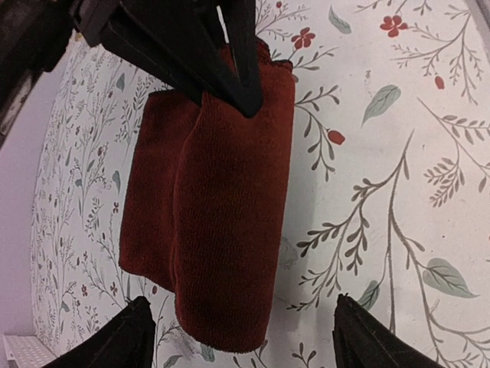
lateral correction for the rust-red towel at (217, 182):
Left.
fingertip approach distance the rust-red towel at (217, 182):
3.7 cm.
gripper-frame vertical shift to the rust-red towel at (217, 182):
Up by 3.9 cm.
